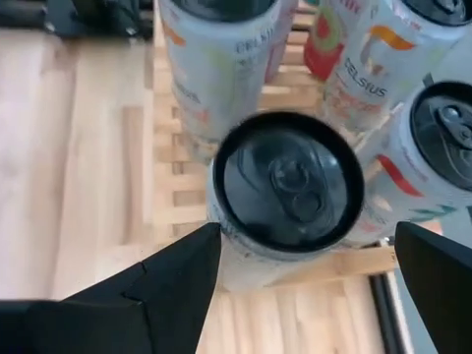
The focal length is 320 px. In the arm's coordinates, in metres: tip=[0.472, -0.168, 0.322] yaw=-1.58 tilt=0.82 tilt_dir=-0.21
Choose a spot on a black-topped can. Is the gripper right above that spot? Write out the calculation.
Black-topped can: at (286, 187)
Spot straight below the gripper: (311, 232)
Error right in the image ~ -0.010 m
Error up in the image ~ 0.013 m
Image right, in the arm's axes = (cos(yaw), sin(yaw)) = (cos(-1.58), sin(-1.58)) = (-0.009, -1.000)
Image up, in the arm's axes = (-sin(yaw), cos(yaw)) = (1.000, -0.009)
Move = error right * image right + error up * image up = -0.010 * (-0.009, -1.000) + 0.013 * (1.000, -0.009) = (0.013, 0.010) m
Target = tip + move = (0.472, -0.168) + (0.013, 0.010) = (0.485, -0.158) m
Distance to move = sqrt(0.013**2 + 0.010**2) = 0.016 m
Lined up (within 0.02 m)? 0.016 < 0.02, so yes
